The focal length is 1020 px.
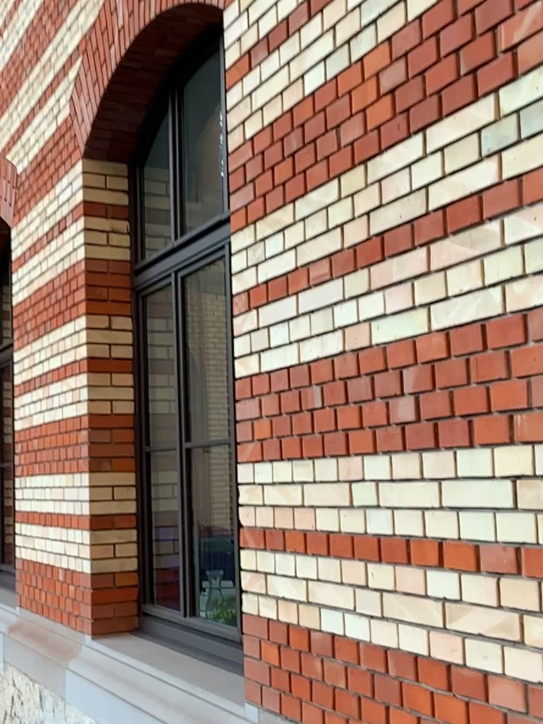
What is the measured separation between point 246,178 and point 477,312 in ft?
4.16

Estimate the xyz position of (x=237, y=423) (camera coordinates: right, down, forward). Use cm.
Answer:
(-11, 21, 336)

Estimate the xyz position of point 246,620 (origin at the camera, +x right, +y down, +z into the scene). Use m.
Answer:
(-0.08, 0.84, 3.26)

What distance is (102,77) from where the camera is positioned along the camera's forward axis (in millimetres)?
4733

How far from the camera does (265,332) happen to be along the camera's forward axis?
3.18 m

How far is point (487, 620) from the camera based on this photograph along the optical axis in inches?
87.7

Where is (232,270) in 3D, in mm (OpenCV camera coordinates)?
(-131, -306, 3410)

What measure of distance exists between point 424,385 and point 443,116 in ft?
2.08

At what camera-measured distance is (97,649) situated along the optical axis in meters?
4.48

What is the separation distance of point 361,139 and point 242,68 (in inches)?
34.1

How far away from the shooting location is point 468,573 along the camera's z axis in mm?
2287

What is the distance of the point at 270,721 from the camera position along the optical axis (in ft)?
9.95

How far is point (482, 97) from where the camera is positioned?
230cm

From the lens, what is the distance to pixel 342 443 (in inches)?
108

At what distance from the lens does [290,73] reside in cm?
310

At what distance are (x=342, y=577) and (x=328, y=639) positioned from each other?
0.20m
